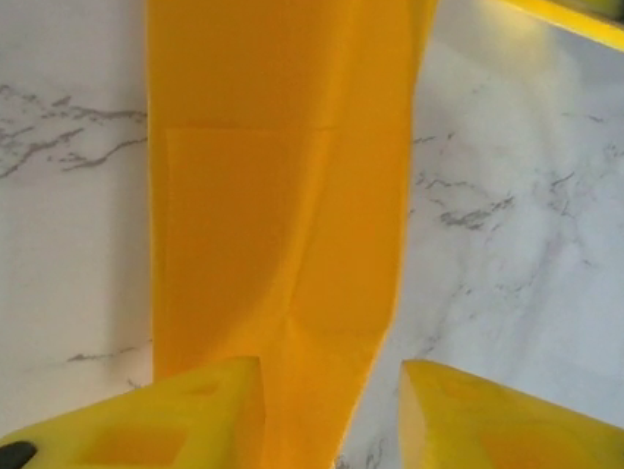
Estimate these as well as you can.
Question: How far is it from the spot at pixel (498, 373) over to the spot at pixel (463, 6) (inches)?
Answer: About 3.7 in.

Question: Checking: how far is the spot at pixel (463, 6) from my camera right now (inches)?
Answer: Roughly 5.2 in.

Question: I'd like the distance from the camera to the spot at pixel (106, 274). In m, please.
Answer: Close to 0.088 m.

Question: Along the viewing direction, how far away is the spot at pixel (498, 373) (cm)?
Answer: Its depth is about 15.5 cm.

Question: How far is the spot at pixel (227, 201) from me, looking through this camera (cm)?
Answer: Roughly 9.7 cm from the viewpoint.

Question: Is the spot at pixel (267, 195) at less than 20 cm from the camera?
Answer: Yes

